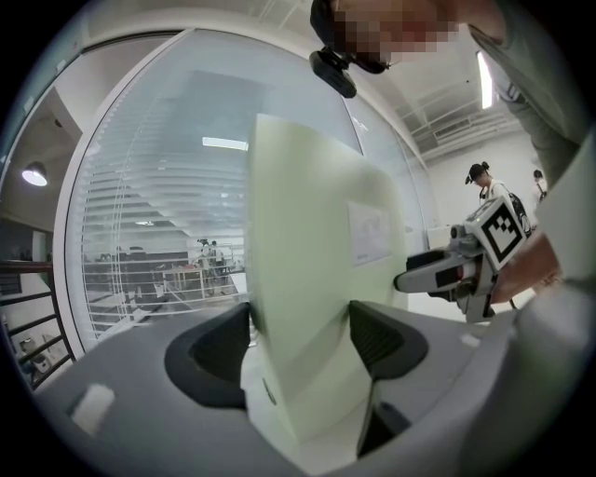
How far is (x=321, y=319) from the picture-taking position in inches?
3.26

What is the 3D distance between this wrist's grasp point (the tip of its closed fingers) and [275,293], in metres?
0.050

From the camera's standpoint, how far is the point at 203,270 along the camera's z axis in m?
0.273

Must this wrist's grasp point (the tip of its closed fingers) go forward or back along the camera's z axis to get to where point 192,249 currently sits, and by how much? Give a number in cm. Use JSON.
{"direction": "forward", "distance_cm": 15.5}

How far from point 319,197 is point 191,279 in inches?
12.82

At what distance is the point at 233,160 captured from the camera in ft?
1.073

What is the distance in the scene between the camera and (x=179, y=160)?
0.253 meters

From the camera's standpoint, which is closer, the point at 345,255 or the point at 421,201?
the point at 345,255

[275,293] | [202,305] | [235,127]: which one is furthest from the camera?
[235,127]

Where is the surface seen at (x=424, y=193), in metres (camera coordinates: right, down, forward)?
(1.546, -0.535, 1.363)

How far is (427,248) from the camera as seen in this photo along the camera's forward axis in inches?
44.95

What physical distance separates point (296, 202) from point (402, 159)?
155.5 cm

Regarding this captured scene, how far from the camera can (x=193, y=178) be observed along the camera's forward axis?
10.77 inches

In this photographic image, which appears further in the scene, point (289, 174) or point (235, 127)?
point (235, 127)

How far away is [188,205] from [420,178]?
221.0 cm

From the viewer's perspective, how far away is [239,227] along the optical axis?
12.84 inches

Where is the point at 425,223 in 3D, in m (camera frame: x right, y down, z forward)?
(1.326, -0.139, 1.189)

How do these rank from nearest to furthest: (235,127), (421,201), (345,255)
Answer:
1. (345,255)
2. (235,127)
3. (421,201)

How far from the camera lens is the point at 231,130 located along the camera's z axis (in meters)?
0.324

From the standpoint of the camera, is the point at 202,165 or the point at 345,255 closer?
the point at 345,255

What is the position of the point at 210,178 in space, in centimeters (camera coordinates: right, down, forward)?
(-21.7, -14.2, 29.6)

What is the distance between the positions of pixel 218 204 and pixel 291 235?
0.999 feet

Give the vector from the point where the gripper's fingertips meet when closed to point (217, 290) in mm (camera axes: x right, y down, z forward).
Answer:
(-196, 71, 173)

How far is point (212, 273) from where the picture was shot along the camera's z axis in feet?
0.929

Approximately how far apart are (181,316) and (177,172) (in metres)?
0.330

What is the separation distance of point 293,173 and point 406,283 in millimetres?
192

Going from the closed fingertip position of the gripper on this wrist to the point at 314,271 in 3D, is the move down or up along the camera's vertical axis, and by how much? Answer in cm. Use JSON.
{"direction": "up", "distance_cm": 3.2}
